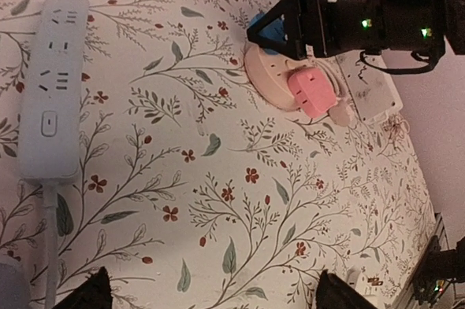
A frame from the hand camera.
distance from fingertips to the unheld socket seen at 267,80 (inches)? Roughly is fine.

10 in

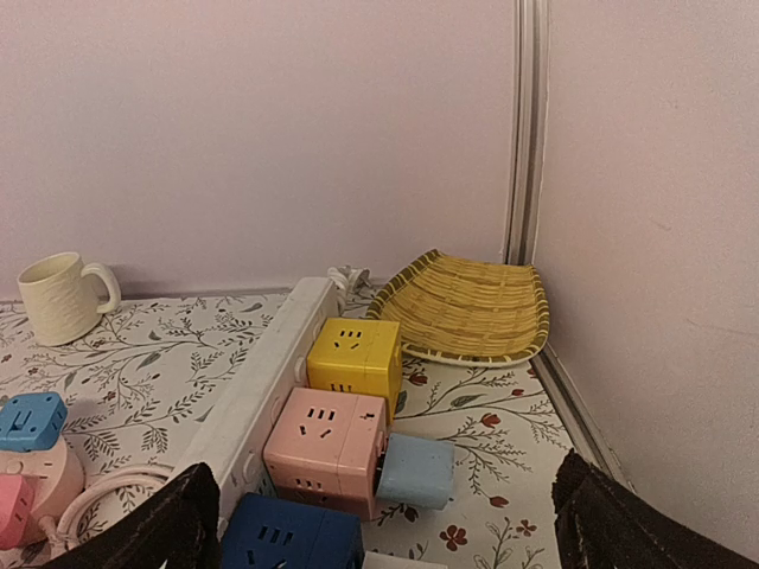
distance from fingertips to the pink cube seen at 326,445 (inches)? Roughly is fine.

5 in

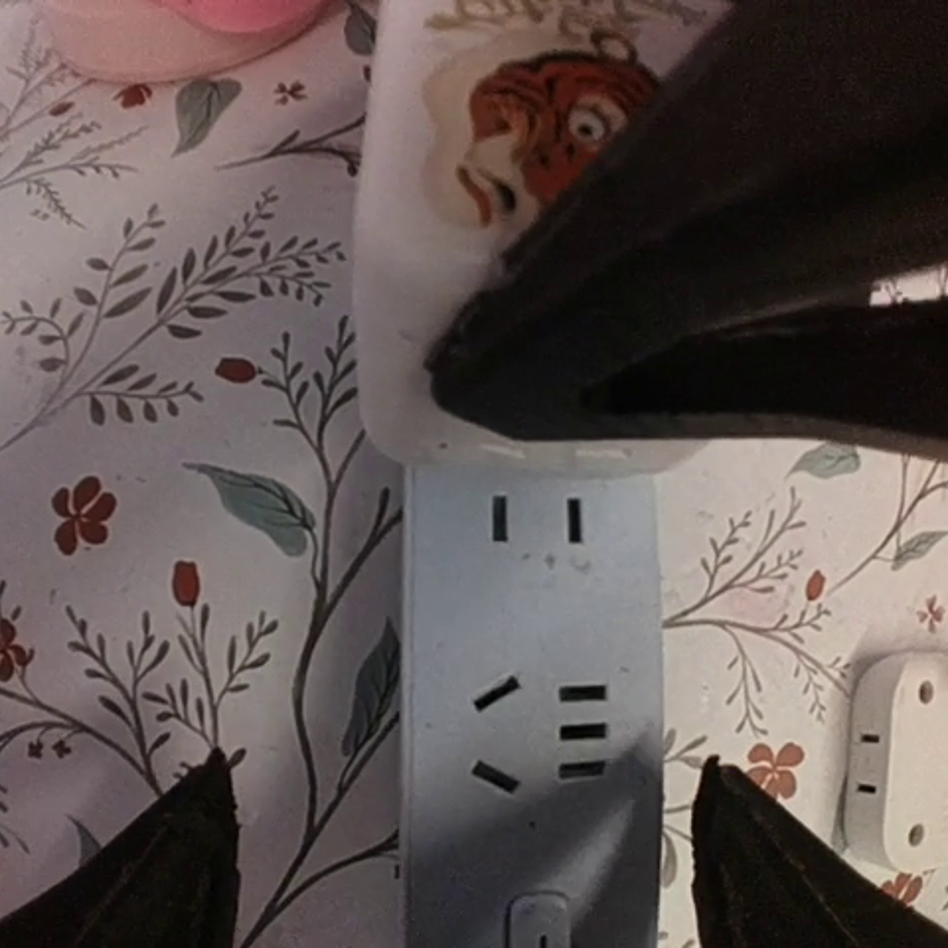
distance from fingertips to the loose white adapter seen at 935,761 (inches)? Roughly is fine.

5 in

